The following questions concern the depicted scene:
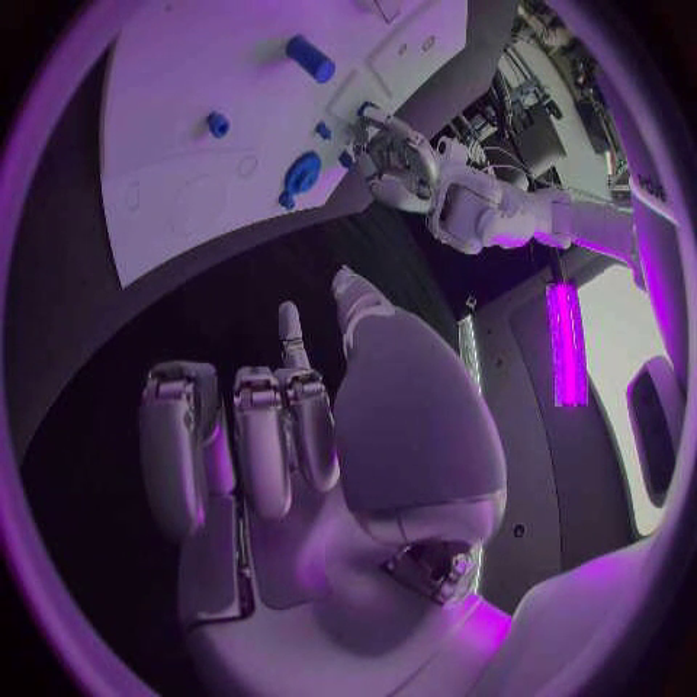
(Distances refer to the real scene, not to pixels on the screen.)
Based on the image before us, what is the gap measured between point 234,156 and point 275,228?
0.221 metres

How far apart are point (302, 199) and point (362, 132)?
14.0 cm

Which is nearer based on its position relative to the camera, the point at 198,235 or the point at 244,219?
the point at 198,235

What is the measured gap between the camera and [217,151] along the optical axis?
0.374 feet

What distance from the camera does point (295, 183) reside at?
232mm

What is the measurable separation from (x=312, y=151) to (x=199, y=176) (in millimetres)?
158

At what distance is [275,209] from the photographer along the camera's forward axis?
0.887 feet

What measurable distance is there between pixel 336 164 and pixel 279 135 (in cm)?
16.5

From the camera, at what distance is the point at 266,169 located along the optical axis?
0.598 ft

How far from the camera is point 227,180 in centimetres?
15.1

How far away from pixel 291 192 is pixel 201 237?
13.4 centimetres

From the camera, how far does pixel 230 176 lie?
14.9cm

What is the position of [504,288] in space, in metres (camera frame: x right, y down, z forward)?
(2.222, -0.662, 2.119)

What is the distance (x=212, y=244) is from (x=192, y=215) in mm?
97

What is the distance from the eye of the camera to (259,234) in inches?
12.60

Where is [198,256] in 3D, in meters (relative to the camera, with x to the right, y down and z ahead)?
(-0.203, -0.103, 0.217)

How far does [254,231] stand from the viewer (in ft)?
0.987

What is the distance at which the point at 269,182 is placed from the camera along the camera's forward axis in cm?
20.6

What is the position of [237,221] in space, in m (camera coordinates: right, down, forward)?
(-0.142, -0.135, 0.218)
